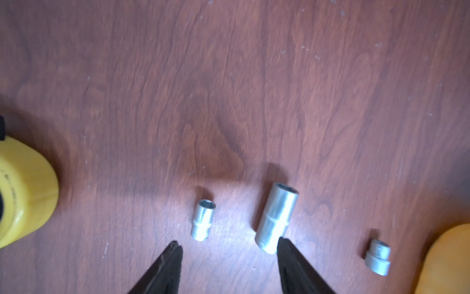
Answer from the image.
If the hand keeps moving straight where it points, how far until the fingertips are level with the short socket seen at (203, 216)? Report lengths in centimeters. Around 2.1 cm.
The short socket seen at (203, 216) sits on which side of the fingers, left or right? Left.
